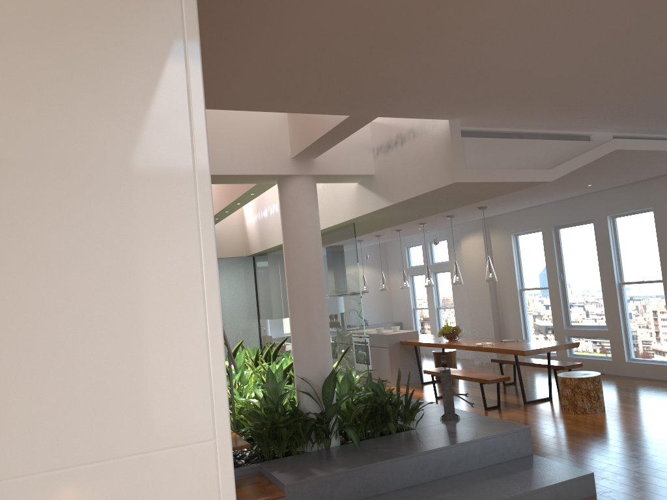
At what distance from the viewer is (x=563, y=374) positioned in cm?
667

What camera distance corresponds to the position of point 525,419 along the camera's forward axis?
637cm

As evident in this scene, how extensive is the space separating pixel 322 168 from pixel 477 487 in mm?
2697

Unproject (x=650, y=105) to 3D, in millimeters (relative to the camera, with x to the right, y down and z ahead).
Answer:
(2257, -1032, 4114)

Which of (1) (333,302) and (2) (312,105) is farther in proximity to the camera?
(1) (333,302)

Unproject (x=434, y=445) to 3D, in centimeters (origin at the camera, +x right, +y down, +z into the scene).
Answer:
(76, 148, 436)

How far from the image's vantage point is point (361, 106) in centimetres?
354

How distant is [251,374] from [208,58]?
4.50 m

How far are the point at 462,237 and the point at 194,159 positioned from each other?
10669 millimetres

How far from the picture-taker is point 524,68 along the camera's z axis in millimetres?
3152

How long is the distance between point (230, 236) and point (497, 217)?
196 inches

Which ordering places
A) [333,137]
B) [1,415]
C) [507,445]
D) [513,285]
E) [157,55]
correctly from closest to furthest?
1. [1,415]
2. [157,55]
3. [333,137]
4. [507,445]
5. [513,285]

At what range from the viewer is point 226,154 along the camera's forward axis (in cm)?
450

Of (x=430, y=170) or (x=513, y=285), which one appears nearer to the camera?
(x=430, y=170)

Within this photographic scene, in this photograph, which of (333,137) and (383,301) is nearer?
(333,137)

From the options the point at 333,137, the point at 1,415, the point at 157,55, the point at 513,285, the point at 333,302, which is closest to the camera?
the point at 1,415

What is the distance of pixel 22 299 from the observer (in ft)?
3.32

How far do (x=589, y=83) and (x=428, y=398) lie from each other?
5.48 m

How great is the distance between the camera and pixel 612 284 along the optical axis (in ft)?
27.8

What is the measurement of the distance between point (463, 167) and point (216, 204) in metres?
3.95

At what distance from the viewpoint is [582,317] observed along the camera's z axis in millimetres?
9094

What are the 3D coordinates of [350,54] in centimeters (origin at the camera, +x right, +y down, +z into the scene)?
(8, -93, 274)

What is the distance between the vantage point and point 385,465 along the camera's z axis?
4096mm
